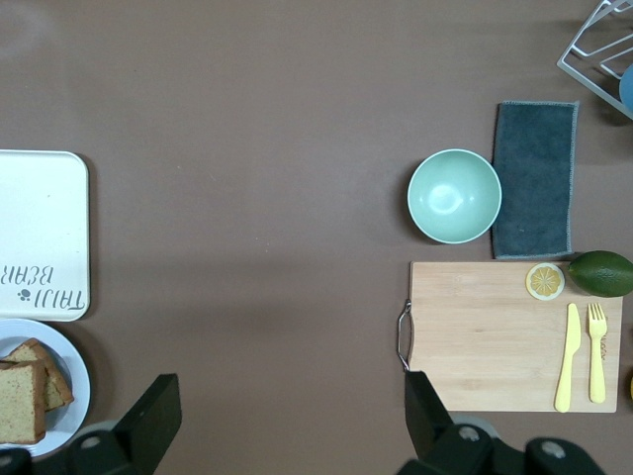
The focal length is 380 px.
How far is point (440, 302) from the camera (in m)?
0.59
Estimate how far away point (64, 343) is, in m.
0.58
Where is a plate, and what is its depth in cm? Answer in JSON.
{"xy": [64, 421], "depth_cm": 58.9}
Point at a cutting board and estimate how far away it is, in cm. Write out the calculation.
Pixel: (489, 341)
Edge pixels: (514, 410), (516, 262)
Size in the image = √((516 − 514)² + (410 − 262)²) = 148 px
Actual size ≈ 23.5 cm
Distance = focal length × actual size ÷ size in the image = 380 × 23.5 ÷ 148 = 60.3 cm
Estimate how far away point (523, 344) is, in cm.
59.3
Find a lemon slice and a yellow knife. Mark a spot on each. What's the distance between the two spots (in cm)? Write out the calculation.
Lemon slice: at (546, 279), depth ≈ 58.4 cm
Yellow knife: at (572, 340), depth ≈ 59.1 cm
Offset across the image ≈ 10.7 cm
Depth offset = 59.1 − 58.4 = 0.7 cm
Straight-line distance = √(offset across the image² + depth offset²) = √(10.7² + 0.7²) = 10.7 cm
